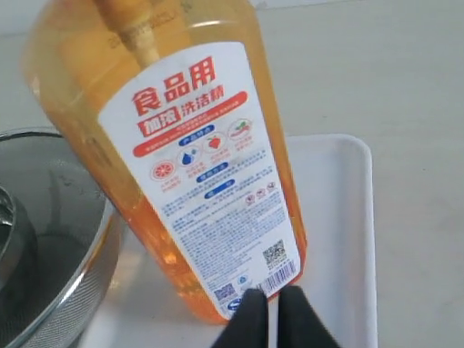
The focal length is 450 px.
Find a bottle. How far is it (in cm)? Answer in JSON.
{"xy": [153, 86], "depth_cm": 16.2}
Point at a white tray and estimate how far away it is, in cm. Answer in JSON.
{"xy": [143, 341], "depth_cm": 30.5}
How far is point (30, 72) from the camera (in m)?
0.166
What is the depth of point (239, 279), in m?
0.265
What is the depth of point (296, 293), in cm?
11.2
